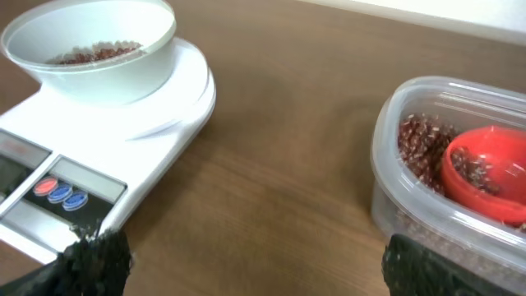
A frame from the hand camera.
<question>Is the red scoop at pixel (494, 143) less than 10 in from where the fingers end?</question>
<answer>yes</answer>
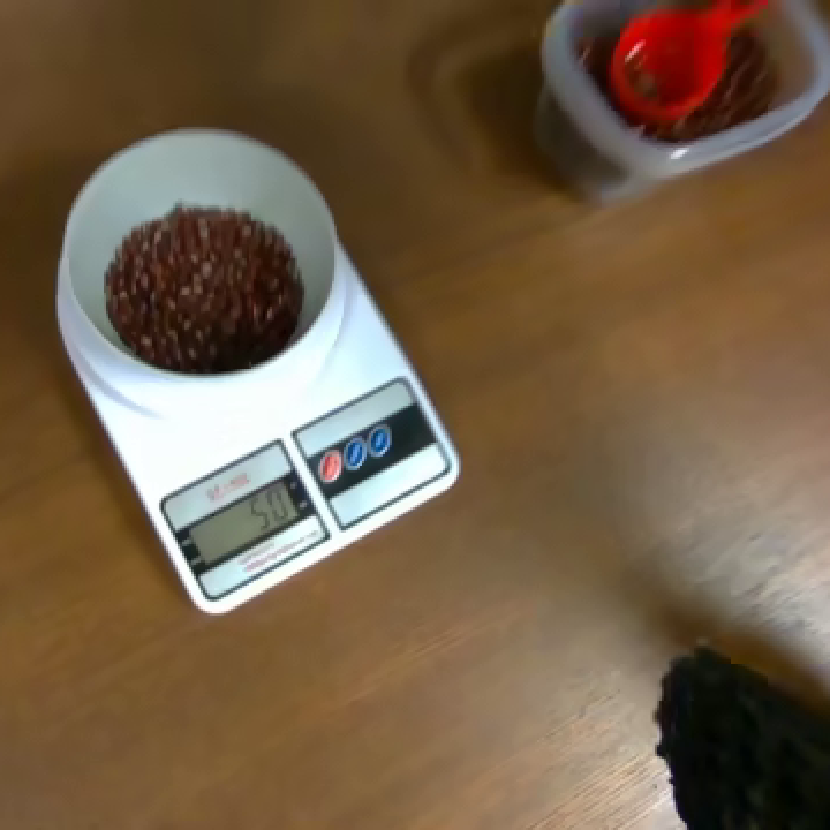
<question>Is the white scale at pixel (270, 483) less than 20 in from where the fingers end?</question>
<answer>yes</answer>
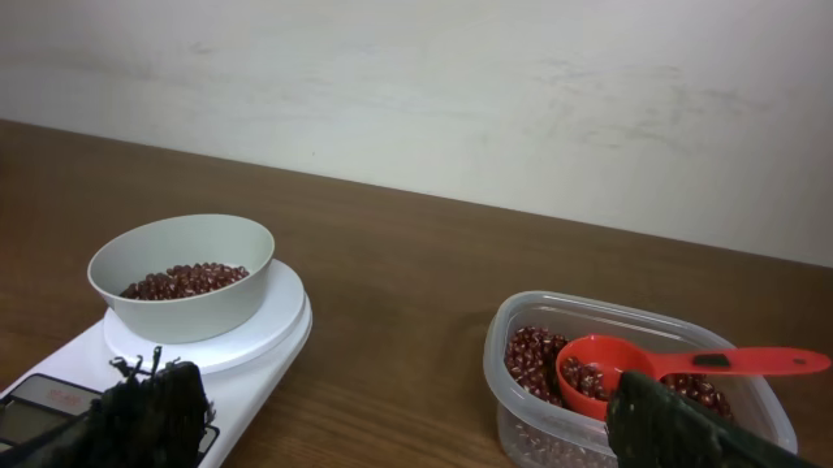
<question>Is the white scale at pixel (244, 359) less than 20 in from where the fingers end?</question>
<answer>yes</answer>
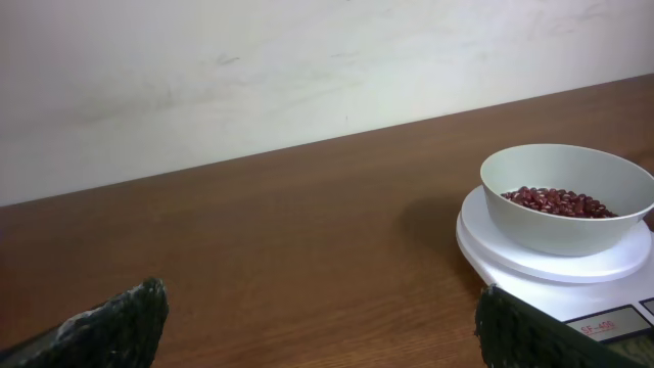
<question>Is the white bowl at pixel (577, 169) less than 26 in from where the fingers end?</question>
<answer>yes</answer>
